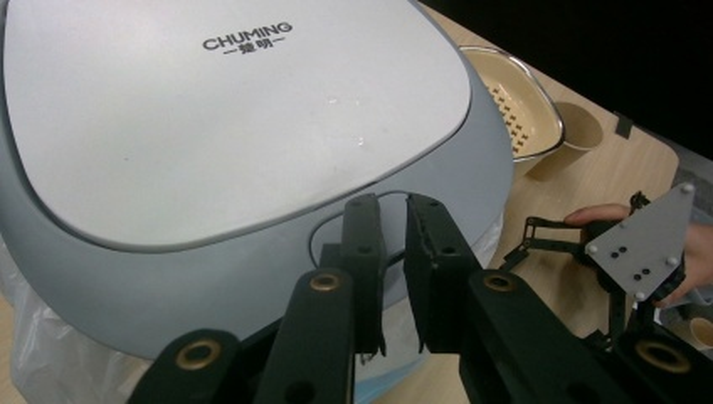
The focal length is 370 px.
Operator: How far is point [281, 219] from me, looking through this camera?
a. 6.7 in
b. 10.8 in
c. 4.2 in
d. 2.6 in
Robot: c
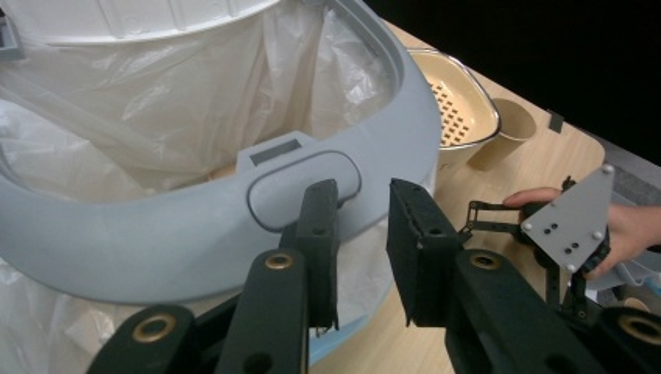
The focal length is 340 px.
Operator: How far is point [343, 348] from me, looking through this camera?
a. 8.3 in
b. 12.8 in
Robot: b
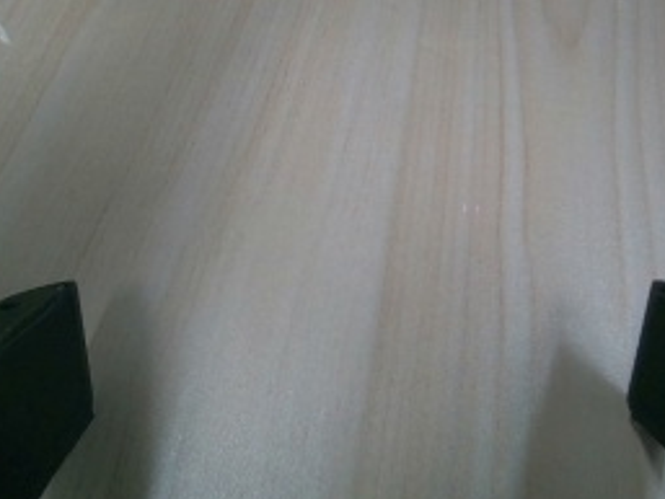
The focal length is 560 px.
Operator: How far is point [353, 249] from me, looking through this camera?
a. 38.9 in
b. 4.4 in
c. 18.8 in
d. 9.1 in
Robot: b
